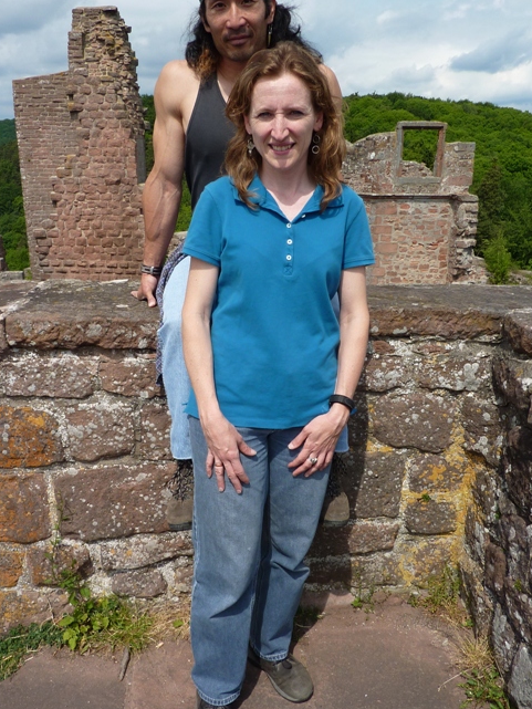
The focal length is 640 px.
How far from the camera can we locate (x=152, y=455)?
7.14 ft

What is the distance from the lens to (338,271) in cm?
170

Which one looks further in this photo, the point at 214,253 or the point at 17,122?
the point at 17,122

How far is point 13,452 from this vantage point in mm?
2102

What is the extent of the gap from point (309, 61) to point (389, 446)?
4.30 feet

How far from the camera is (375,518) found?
2.36m

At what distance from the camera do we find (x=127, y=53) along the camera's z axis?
29.6ft

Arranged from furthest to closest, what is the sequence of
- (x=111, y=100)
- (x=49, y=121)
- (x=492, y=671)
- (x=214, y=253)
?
(x=49, y=121) > (x=111, y=100) > (x=492, y=671) > (x=214, y=253)

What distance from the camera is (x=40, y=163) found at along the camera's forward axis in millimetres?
12429

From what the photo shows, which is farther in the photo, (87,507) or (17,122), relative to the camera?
(17,122)

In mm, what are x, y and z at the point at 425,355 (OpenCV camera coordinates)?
(553, 4, 2227)

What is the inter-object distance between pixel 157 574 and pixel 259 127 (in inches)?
61.8

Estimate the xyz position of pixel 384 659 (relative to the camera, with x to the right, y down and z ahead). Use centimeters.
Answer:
(40, 102, 212)

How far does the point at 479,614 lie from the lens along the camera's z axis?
7.16 ft

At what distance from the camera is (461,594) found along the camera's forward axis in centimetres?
236

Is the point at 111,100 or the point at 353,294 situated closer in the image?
the point at 353,294

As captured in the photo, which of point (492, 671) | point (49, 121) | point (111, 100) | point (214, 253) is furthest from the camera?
point (49, 121)

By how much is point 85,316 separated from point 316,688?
4.57 ft

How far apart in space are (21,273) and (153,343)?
9.81m

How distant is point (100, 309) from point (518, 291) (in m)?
1.68

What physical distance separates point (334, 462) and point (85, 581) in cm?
100

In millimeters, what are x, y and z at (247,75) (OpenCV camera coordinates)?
(-48, -701, 1617)

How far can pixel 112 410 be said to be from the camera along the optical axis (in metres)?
2.11
